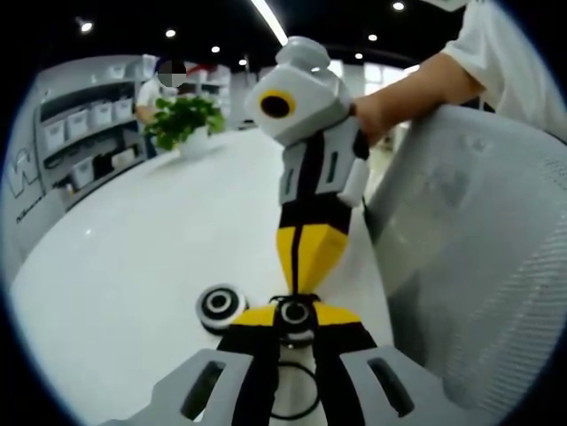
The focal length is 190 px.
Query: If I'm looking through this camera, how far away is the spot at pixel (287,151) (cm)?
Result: 17 centimetres.
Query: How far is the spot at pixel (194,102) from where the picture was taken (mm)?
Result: Somewhere near 579 millimetres.
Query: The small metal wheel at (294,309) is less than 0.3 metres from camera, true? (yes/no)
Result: yes
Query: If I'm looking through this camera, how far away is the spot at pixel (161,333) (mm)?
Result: Depth: 114 millimetres.
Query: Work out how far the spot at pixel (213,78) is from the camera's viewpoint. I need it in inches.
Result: Roughly 119 inches.
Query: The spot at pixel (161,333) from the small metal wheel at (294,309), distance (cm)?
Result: Estimated: 12 centimetres.
